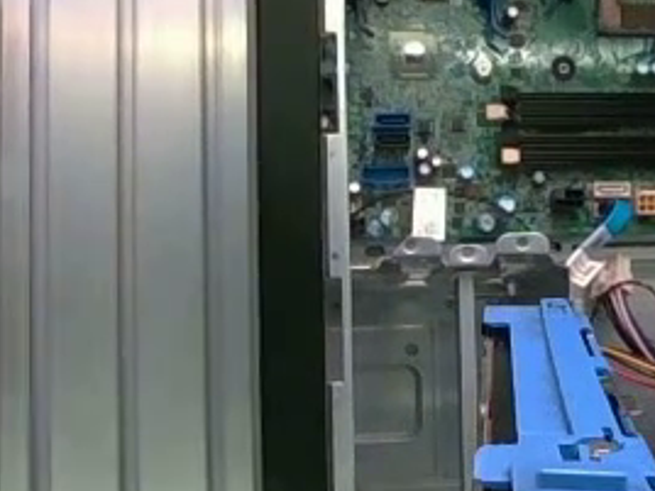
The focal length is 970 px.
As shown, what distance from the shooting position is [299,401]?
0.291m

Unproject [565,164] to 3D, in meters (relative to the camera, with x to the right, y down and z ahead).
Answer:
(0.111, -0.038, 0.441)

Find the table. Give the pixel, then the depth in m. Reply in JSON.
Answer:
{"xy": [86, 389], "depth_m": 0.472}

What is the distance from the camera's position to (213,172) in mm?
476

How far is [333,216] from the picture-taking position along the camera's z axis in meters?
0.299

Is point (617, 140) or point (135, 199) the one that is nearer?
point (617, 140)

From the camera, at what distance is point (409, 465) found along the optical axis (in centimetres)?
45.6

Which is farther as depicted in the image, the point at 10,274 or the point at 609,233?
the point at 10,274

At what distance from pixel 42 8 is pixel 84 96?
0.152ft

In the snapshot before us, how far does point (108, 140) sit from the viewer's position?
1.574 feet

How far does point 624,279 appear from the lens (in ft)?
1.438

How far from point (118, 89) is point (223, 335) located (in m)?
0.127

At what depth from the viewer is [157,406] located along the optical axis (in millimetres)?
470

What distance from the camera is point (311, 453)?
28.9cm

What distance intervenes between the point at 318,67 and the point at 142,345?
0.713 ft

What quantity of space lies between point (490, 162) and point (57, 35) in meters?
0.213

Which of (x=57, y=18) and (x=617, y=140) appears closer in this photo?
(x=617, y=140)

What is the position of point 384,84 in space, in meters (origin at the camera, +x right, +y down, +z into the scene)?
(0.028, -0.075, 0.454)
